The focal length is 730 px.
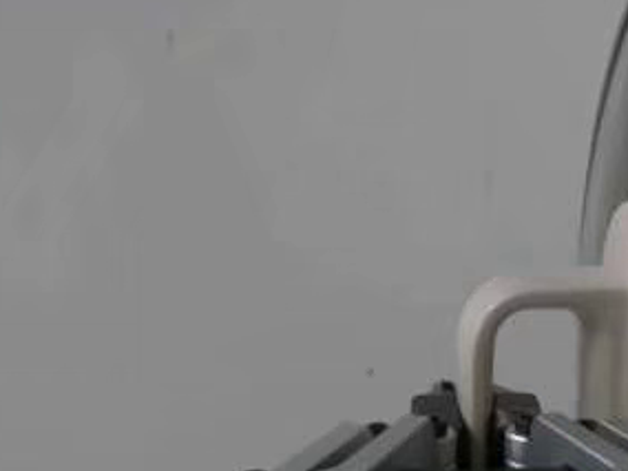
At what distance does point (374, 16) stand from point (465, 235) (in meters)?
0.16

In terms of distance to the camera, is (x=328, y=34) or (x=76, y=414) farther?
(x=76, y=414)

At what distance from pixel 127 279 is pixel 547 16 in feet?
1.11

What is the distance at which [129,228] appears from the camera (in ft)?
1.70

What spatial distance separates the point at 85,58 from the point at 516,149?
29.5cm

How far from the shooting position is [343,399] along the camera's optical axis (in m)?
0.51

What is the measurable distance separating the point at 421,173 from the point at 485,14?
0.380 feet

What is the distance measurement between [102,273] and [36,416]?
0.11m

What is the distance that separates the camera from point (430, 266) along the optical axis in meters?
0.50

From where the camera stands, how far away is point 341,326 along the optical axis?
508 millimetres

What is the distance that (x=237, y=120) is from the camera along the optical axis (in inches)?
19.81

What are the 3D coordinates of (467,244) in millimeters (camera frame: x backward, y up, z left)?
(-492, -6, -107)

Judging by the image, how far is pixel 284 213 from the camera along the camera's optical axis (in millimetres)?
506

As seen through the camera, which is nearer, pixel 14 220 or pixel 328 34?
pixel 328 34

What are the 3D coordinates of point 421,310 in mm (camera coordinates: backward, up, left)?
(-500, -52, -75)

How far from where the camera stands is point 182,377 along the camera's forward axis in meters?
0.52

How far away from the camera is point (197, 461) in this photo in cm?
53.0

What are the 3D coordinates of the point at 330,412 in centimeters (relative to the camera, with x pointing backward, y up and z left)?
(-51.5, -12.4, -1.3)

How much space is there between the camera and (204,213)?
0.51 m

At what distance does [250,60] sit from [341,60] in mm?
60

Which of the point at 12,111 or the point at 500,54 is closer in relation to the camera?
the point at 500,54
